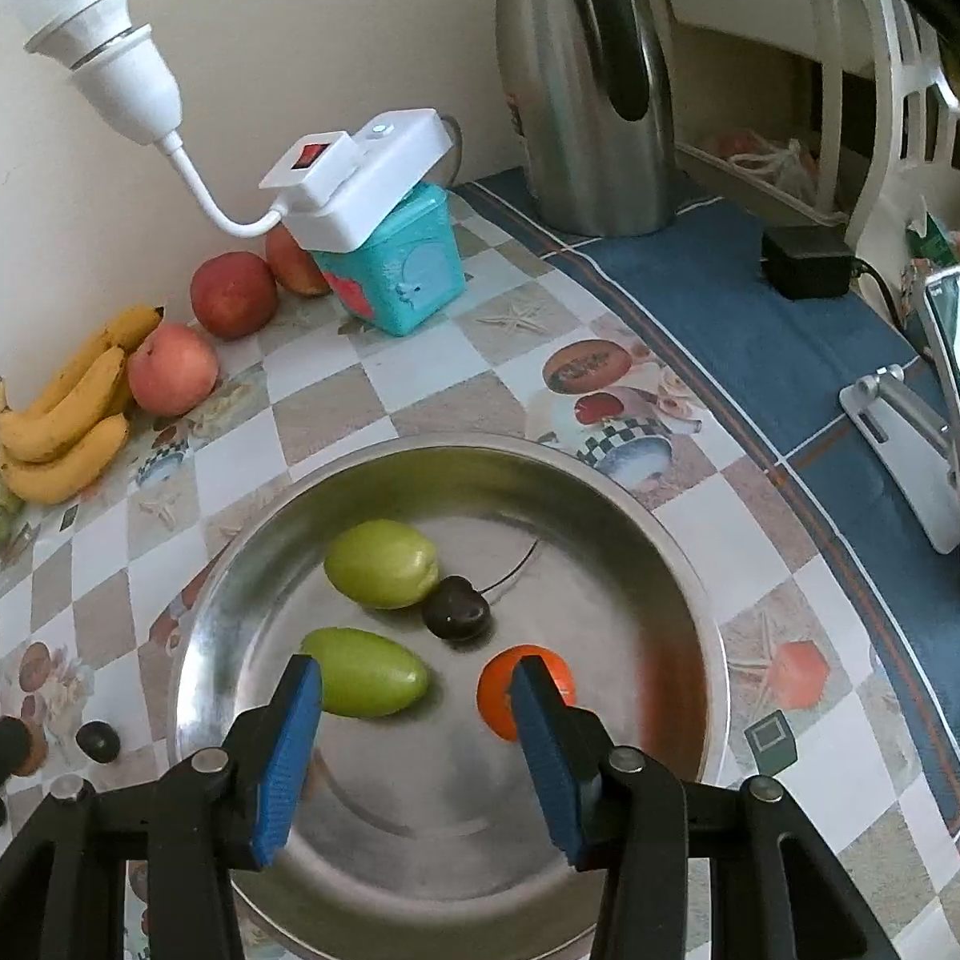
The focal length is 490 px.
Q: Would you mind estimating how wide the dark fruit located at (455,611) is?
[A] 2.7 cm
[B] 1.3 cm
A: [A]
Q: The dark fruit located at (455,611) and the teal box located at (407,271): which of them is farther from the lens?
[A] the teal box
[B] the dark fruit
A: [A]
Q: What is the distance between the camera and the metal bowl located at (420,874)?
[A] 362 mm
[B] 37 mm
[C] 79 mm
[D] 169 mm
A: [D]
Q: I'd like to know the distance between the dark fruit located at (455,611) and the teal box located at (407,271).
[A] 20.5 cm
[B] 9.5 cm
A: [A]
